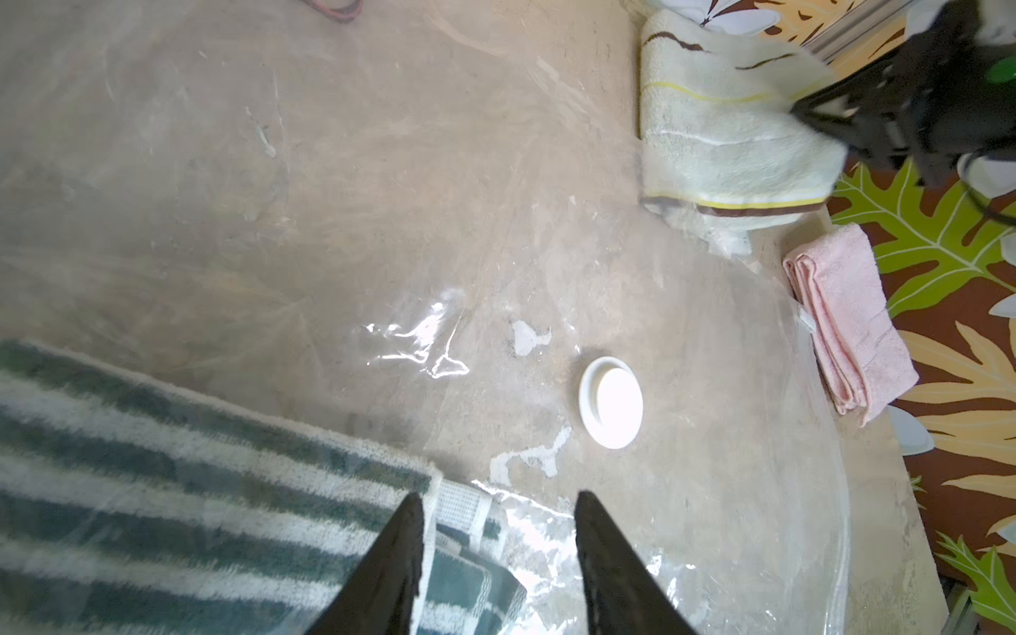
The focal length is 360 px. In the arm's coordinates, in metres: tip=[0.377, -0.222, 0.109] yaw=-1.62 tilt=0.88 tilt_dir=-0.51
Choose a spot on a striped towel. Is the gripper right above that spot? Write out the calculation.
Striped towel: pixel (164, 467)
Going straight down, the gripper lands at: (427, 478)
Offset right in the image ≈ -0.088 m
Offset up in the image ≈ 0.010 m
Image right, in the arm's axes = (cos(yaw), sin(yaw)) = (cos(-1.62), sin(-1.62)) = (-0.049, -0.999)
Image up, in the arm's axes = (-sin(yaw), cos(yaw)) = (0.999, -0.049)
Move = offset right × image right + offset up × image up = -0.088 × (-0.049, -0.999) + 0.010 × (0.999, -0.049) = (0.014, 0.087) m
New position = tip + move = (0.377, -0.222) + (0.014, 0.087) = (0.391, -0.135) m
Distance to move = √(0.014² + 0.087²) = 0.088 m
Lined up (within 0.02 m)? 0.088 ≥ 0.02, so no
